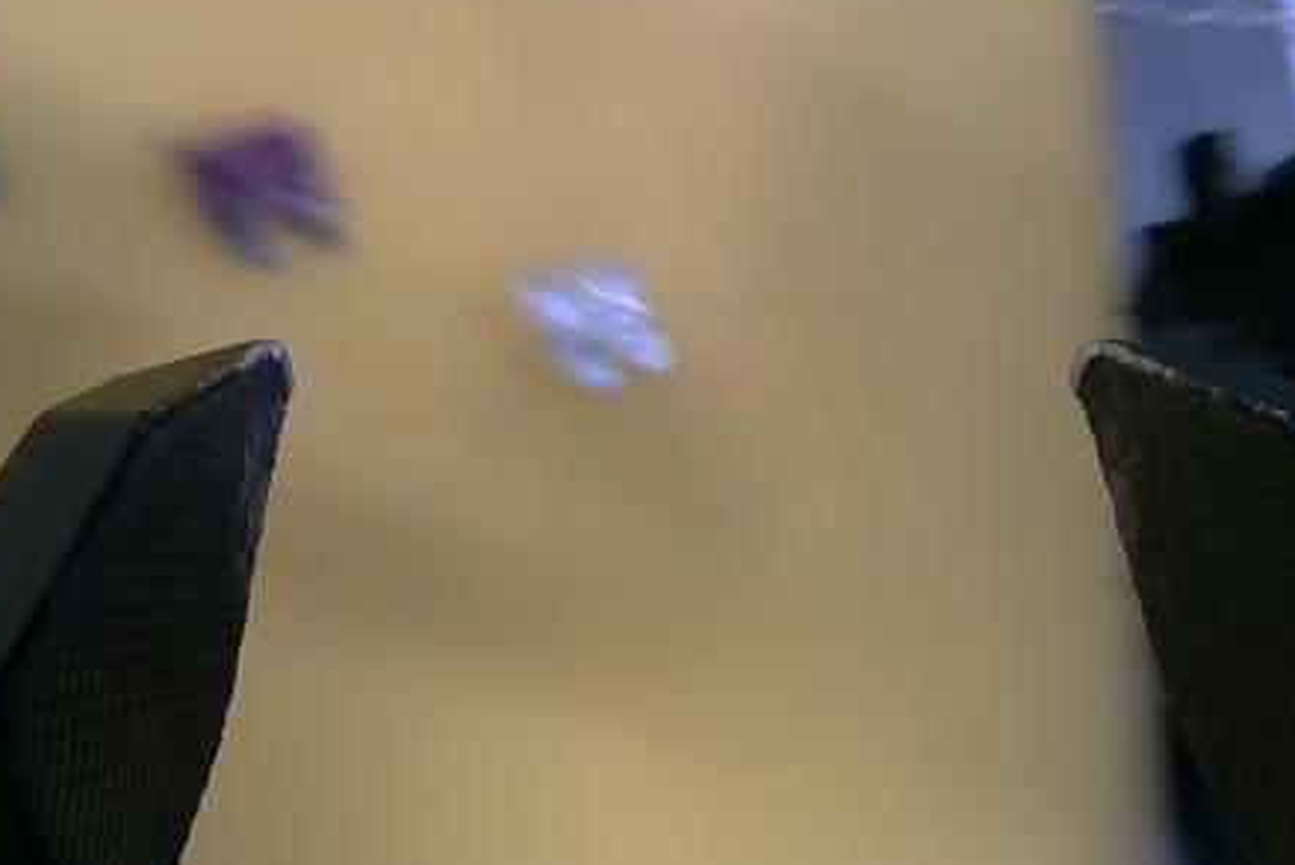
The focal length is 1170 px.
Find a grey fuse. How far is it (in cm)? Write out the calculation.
Pixel: (591, 326)
Edge pixels: (569, 274), (624, 385)
Span in pixels = √((624 - 569)² + (385 - 274)²) = 124 px
Actual span ≈ 1.9 cm
Distance = focal length · actual span / span in pixels = 1170 · 1.9 / 124 = 17.9 cm
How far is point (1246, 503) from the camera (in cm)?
7.8
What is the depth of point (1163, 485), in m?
0.089
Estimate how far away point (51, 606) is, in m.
0.060
